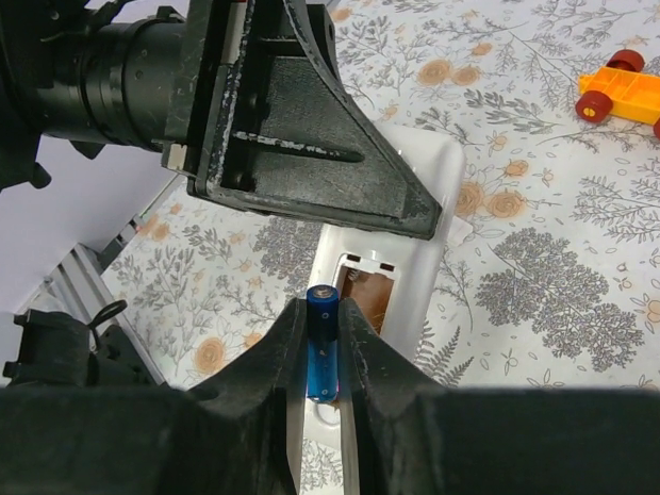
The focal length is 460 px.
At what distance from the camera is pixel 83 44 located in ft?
0.64

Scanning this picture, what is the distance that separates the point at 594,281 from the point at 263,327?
0.30m

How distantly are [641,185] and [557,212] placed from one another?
0.209 ft

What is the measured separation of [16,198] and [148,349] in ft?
1.00

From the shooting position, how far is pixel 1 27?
0.17m

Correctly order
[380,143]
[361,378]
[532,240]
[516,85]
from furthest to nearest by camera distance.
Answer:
[516,85]
[532,240]
[380,143]
[361,378]

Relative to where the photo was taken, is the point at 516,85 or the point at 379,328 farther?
the point at 516,85

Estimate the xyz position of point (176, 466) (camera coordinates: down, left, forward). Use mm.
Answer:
(15, 11, 31)

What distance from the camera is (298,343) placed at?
0.340 ft

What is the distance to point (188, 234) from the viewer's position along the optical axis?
23.42 inches

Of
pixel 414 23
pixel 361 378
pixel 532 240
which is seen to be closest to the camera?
pixel 361 378

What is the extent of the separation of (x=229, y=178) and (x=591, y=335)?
0.29m

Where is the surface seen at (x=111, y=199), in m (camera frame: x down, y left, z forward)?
(-0.075, 0.342, 0.712)

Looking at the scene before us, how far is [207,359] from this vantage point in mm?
484

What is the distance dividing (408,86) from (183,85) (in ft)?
1.37

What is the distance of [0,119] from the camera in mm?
205

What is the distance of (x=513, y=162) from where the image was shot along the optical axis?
42.8 centimetres

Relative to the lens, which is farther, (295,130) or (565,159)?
(565,159)

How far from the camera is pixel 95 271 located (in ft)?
2.14

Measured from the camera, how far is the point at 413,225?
163 millimetres

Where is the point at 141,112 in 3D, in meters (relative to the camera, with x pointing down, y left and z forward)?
(-0.057, 0.079, 0.192)

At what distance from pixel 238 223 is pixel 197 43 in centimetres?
40.1

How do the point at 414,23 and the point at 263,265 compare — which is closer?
the point at 263,265
